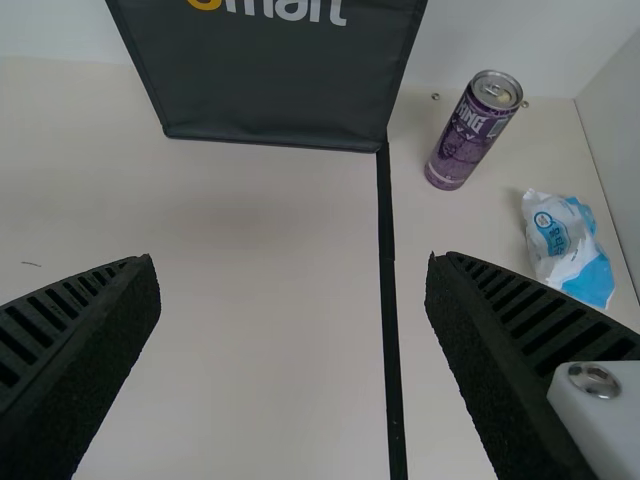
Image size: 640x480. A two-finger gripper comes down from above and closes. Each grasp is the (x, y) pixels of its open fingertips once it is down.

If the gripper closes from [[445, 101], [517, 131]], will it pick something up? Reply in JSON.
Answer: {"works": true}

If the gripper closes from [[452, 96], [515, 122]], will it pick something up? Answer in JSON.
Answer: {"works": true}

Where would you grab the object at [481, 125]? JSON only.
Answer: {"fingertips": [[451, 94], [516, 127]]}

